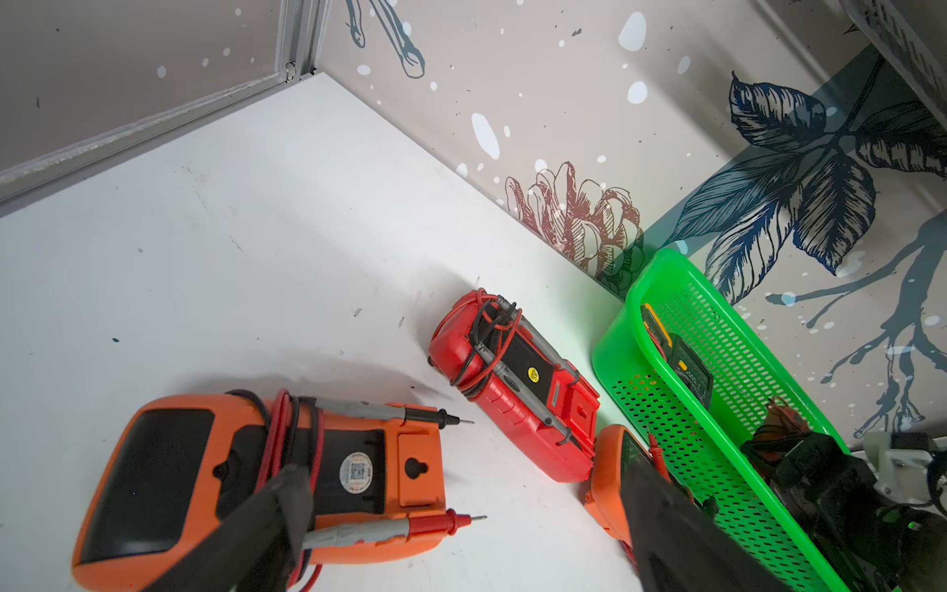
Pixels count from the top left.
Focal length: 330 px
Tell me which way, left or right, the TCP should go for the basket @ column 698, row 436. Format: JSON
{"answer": "right"}
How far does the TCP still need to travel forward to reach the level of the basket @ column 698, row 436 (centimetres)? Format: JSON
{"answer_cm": 16.9}
